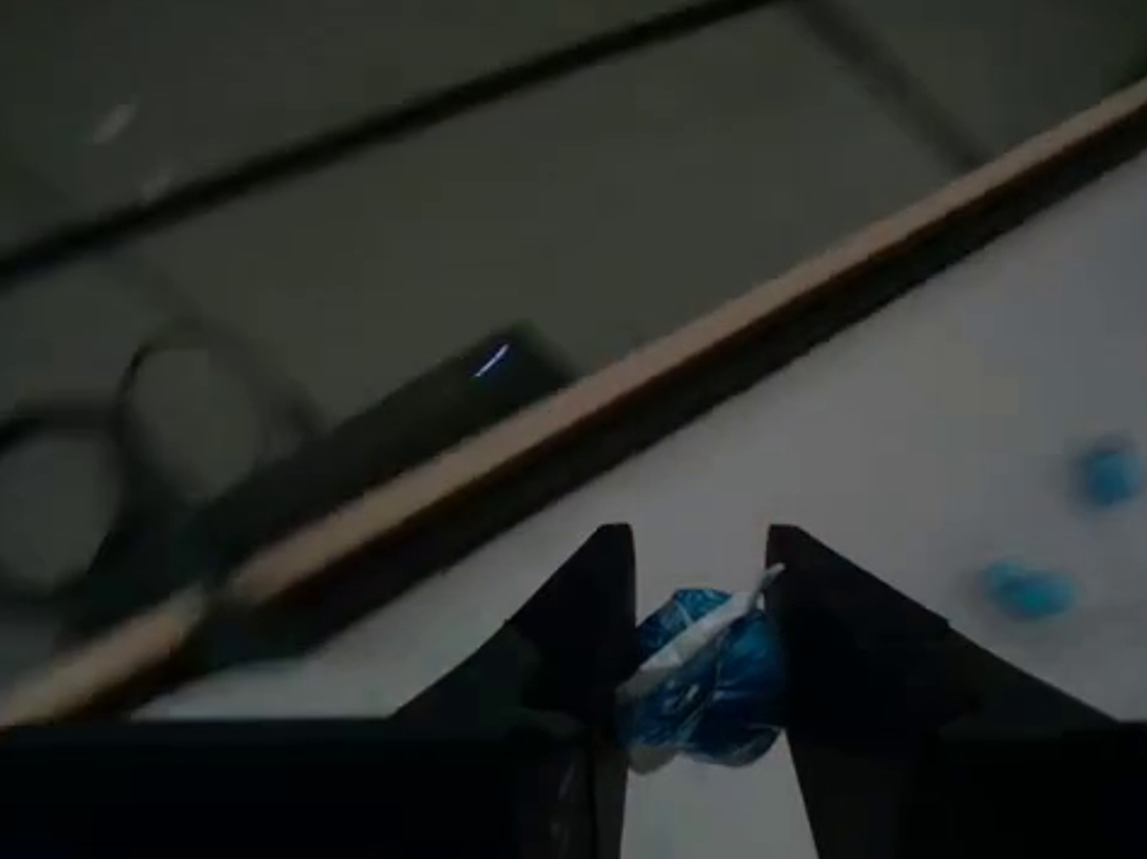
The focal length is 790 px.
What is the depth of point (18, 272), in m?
1.259
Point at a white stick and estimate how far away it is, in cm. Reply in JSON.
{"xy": [694, 632], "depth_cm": 8.8}
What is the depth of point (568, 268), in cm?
141.6
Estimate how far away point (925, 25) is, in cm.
188.6
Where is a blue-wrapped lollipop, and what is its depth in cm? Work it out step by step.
Location: (704, 680)
Edge pixels: (698, 590), (702, 760)
Size in pixels = √((702 - 698)² + (760 - 590)²) = 170 px
Physical size ≈ 1.9 cm
Depth = focal length · physical size / size in pixels = 790 · 1.9 / 170 = 8.8 cm
